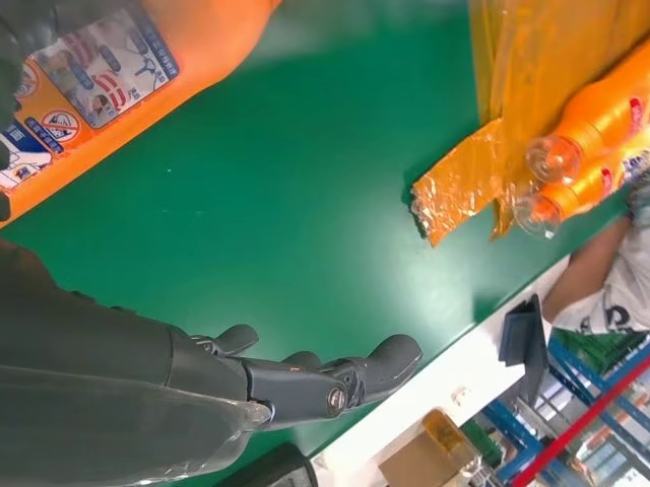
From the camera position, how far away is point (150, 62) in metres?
0.204

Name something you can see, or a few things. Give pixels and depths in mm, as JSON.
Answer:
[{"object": "bottle", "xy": [133, 60], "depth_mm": 199}]

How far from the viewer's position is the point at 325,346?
0.552m

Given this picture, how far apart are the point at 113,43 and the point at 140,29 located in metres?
0.013

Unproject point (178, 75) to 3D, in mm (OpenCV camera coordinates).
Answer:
(-74, -84, 217)

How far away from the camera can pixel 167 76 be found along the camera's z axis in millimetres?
213

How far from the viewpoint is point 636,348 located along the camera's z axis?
237.4 cm

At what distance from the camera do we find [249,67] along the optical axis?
29.3 cm

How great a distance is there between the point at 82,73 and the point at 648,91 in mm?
538

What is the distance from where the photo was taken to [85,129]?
0.210m

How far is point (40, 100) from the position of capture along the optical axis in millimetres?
189

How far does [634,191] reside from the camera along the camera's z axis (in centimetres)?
81.3

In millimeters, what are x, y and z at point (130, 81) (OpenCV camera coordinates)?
(-93, -78, 206)
